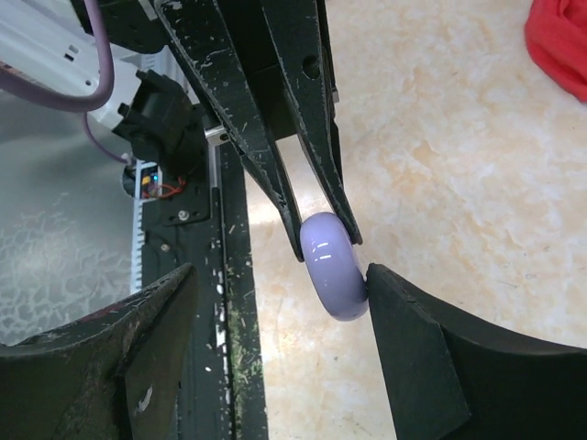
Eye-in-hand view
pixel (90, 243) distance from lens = 514 mm.
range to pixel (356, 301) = 144 mm.
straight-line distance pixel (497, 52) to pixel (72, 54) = 529 mm.
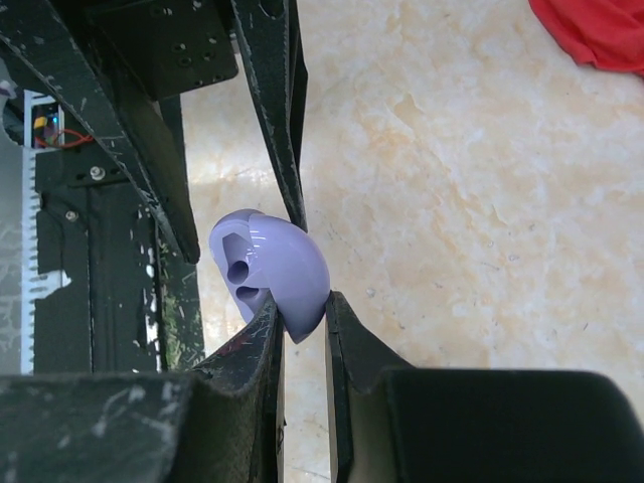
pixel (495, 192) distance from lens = 404 mm.
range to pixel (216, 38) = 156 mm.
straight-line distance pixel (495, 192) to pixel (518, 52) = 175 mm.
